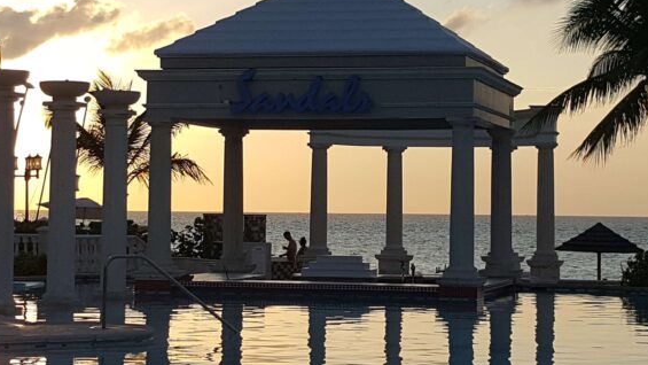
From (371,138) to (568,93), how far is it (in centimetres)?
828

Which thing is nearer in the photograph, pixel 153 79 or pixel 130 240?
pixel 153 79

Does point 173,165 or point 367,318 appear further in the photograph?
point 173,165

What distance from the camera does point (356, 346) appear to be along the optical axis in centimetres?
2377

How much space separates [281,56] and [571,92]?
977 centimetres

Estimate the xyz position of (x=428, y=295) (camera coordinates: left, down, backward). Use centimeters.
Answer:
(-240, 259, -3476)

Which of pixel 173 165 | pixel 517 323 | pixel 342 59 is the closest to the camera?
pixel 517 323

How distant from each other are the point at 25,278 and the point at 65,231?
12.2 metres

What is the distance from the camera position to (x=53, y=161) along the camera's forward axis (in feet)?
99.9

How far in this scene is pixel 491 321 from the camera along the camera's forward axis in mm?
29474

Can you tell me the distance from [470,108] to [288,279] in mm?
7807

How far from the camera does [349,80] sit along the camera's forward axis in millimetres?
34413

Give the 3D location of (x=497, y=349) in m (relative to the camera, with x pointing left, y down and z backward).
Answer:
(-2.70, 2.60, -23.57)

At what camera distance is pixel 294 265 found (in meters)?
43.1

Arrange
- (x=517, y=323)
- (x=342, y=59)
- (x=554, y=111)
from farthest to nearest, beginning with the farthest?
(x=554, y=111), (x=342, y=59), (x=517, y=323)

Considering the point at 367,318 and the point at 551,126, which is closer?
the point at 367,318

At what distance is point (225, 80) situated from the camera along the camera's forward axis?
35.4 m

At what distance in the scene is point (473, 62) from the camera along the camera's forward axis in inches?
1372

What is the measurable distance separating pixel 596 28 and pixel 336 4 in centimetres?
805

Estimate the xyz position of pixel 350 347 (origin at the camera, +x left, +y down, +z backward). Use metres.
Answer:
(-0.41, 2.56, -23.56)

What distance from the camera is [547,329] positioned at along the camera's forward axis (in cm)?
2772

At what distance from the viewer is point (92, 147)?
187ft

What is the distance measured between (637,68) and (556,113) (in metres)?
2.51
